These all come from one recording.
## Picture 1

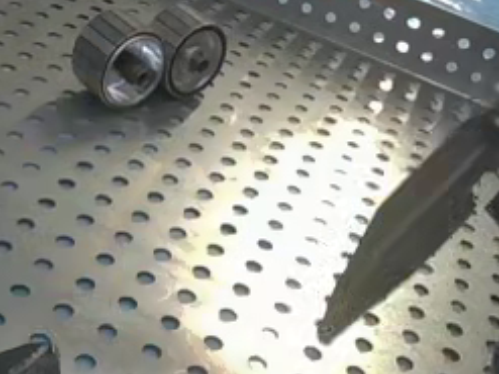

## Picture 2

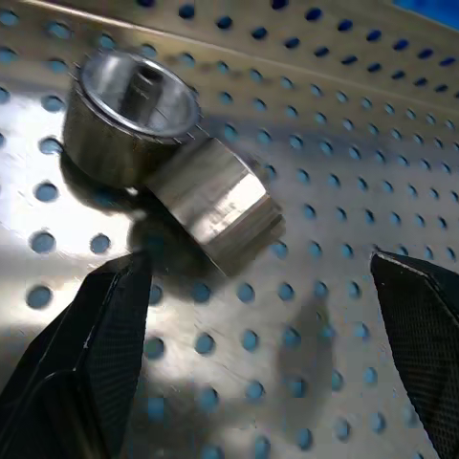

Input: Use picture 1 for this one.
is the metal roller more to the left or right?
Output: left
